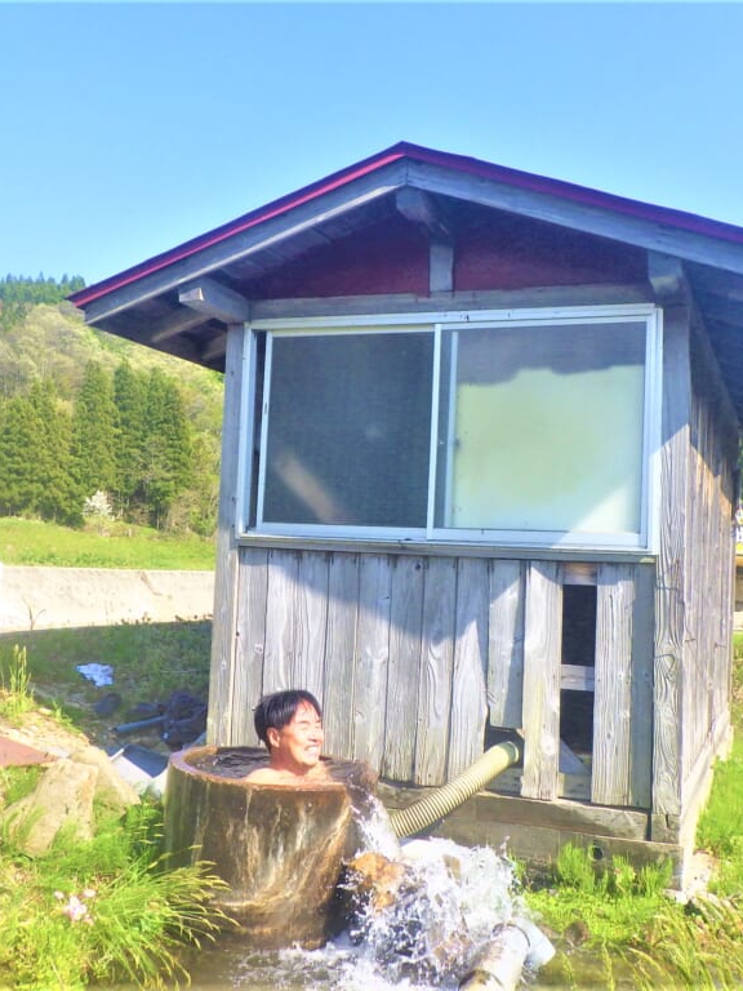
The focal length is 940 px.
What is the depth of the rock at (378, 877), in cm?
382.8
